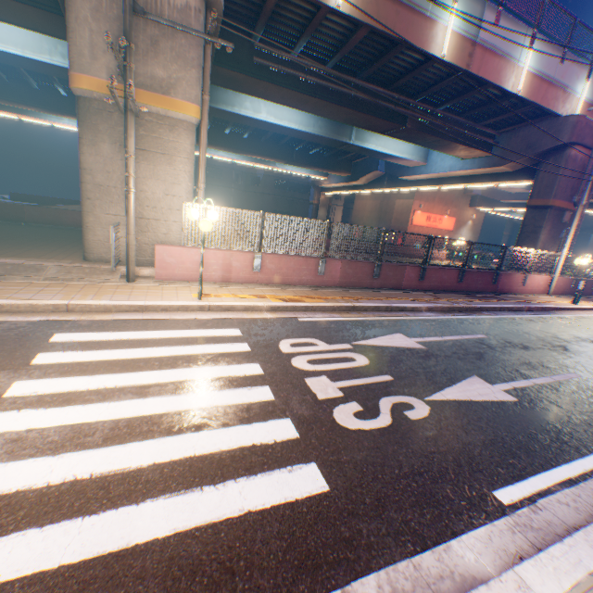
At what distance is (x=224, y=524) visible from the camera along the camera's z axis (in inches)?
93.7

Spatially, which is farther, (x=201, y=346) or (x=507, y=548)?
(x=201, y=346)

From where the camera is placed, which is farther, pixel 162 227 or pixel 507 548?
pixel 162 227

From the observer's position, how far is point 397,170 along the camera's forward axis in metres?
26.9

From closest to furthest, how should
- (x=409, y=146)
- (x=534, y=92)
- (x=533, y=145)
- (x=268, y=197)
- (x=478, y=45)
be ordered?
1. (x=478, y=45)
2. (x=534, y=92)
3. (x=533, y=145)
4. (x=409, y=146)
5. (x=268, y=197)

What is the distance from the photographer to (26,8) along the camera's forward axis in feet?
32.7

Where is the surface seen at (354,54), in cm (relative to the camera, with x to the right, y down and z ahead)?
(256, -1072, 1312)

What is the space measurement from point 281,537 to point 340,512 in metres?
0.57

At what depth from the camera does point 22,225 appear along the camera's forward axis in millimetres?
14617

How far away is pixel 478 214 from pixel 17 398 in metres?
45.6

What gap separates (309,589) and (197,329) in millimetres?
4757

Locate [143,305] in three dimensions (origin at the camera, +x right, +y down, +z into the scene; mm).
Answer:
(-3360, 193, 6496)

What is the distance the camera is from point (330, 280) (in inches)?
419

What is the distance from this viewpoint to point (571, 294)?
17.1 meters

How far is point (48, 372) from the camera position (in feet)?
13.2

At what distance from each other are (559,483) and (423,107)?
18151 mm

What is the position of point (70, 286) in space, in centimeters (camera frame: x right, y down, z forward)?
(-533, -23, 700)

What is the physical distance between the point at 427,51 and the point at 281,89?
6.21 meters

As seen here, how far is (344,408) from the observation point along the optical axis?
4.11 m

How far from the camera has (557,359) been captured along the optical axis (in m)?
7.16

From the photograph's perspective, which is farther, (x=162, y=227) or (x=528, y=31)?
(x=528, y=31)

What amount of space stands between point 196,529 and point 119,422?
1.61 metres

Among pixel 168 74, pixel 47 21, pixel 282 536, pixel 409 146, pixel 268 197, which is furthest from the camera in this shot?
pixel 268 197
